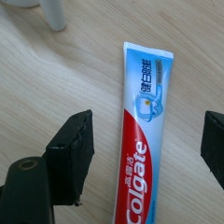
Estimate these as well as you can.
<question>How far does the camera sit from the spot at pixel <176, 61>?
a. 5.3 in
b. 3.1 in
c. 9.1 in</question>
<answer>c.</answer>
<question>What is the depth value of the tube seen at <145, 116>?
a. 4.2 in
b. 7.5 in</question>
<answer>b.</answer>
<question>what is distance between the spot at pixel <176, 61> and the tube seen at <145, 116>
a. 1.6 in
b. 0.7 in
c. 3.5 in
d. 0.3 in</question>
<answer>c.</answer>
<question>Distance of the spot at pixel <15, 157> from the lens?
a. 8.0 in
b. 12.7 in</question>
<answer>a.</answer>
